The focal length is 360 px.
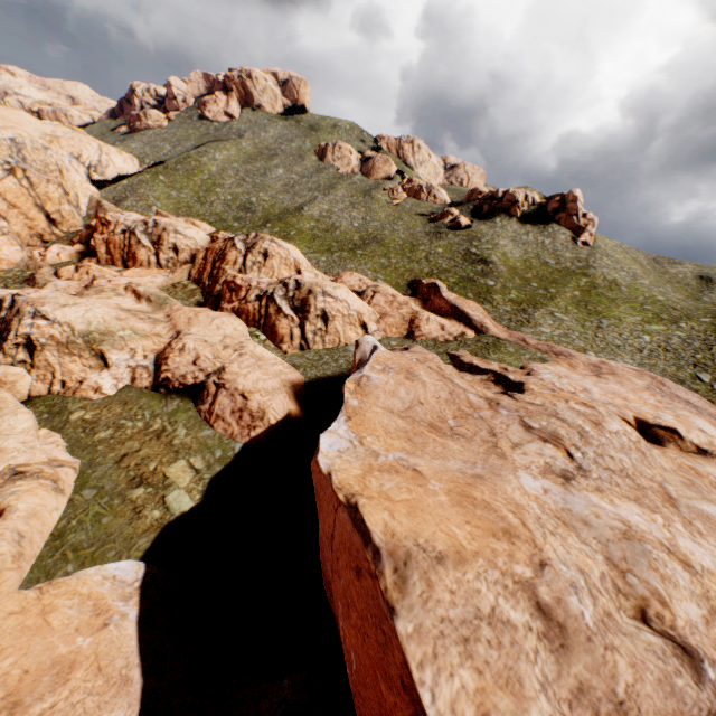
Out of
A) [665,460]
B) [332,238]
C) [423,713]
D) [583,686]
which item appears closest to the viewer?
[423,713]

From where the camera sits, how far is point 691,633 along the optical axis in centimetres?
1238

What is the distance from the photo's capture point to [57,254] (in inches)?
2159

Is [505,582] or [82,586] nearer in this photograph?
[505,582]

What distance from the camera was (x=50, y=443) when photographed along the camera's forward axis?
1014 inches

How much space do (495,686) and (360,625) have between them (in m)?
3.88

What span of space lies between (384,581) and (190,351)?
2750 cm

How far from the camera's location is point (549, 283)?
5481 centimetres

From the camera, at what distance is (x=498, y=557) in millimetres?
12156

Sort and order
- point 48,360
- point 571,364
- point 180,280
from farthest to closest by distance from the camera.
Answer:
point 180,280 > point 571,364 > point 48,360

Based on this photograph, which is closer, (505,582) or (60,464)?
(505,582)

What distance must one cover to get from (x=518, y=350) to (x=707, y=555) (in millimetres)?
24773

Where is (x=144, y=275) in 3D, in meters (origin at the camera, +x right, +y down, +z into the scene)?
(-31.27, -12.07, 52.53)

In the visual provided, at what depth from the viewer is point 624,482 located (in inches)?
753

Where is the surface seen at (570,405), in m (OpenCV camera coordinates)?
(14.18, 3.18, 23.94)

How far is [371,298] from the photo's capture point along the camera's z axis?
1834 inches

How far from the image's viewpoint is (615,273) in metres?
58.7

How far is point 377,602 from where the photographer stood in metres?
10.4

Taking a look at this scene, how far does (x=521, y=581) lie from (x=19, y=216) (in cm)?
7715

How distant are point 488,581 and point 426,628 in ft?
9.46

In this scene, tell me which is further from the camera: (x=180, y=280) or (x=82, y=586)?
(x=180, y=280)

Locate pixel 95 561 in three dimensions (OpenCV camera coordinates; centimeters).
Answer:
(-1443, 1117, 1969)

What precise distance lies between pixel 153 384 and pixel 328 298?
19362 millimetres
